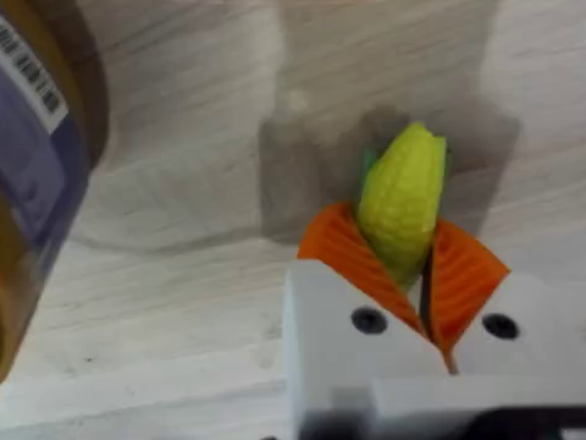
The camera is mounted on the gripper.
What's the distance from my viewpoint to the bucket at 4,183? Reply in plain English. About 10.4 centimetres.
Give me the range from the camera to the barcode at 23,66. Reply in plain English. Maybe 12.2 centimetres.
the depth at point 344,116? Reply in plain English. Estimated at 18.6 centimetres.
